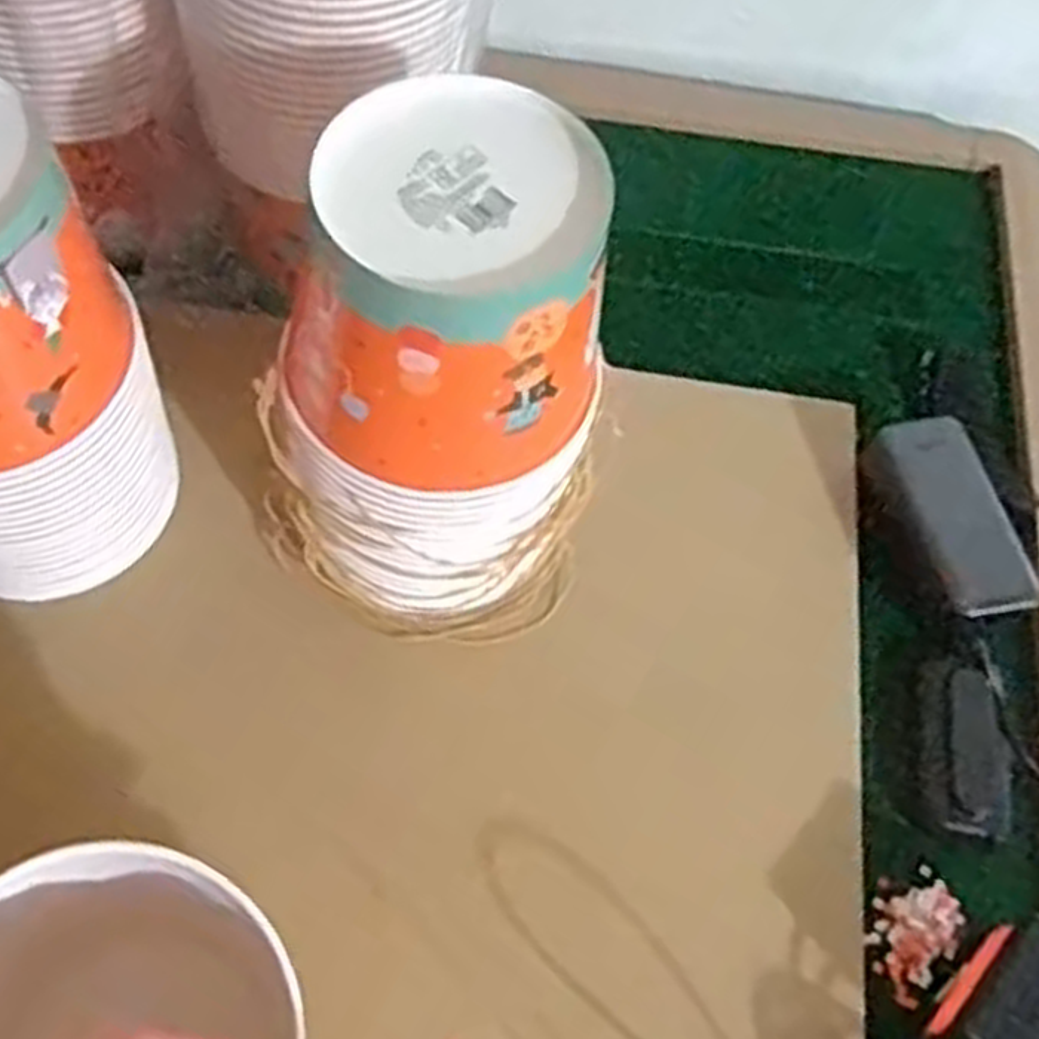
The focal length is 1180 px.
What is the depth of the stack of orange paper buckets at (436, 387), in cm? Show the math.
Opposite edges: (488, 78), (390, 624)
Actual span ~ 28.8 cm
Apparent span = sqrt((488 - 390)**2 + (624 - 78)**2) = 555 px
Depth = focal length * actual span / apparent span = 1180 * 28.8 / 555 = 61.2 cm
